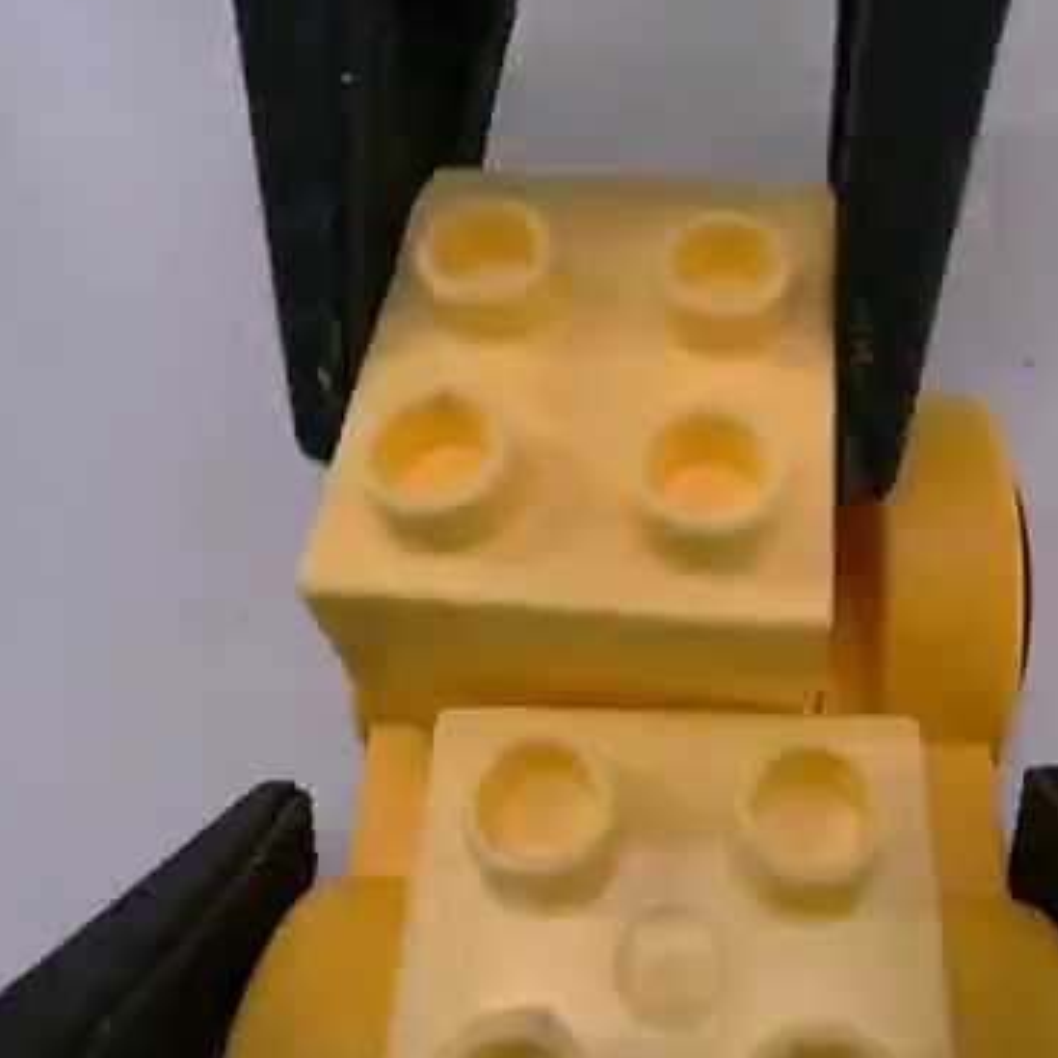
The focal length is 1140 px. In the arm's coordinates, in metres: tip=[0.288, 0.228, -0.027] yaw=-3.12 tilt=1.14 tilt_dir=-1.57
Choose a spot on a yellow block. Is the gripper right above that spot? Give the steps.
Yellow block: pixel (579, 513)
Where the gripper would land: (676, 842)
Gap right in the picture ≈ -0.007 m
Gap up in the picture ≈ 0.008 m
Picture right, in the arm's axes = (cos(yaw), sin(yaw)) = (cos(-3.12), sin(-3.12)) = (-1.000, -0.022)
Picture up, in the arm's axes = (-sin(yaw), cos(yaw)) = (0.022, -1.000)
Move = gap right * picture right + gap up * picture up = -0.007 * (-1.000, -0.022) + 0.008 * (0.022, -1.000) = (0.007, -0.008) m
Target = tip + move = (0.288, 0.228) + (0.007, -0.008) = (0.295, 0.220) m
Length of the move = sqrt(0.007^2 + (-0.008)^2) = 0.011 m
Lined up (within 0.02 m)? 0.011 < 0.02, so yes
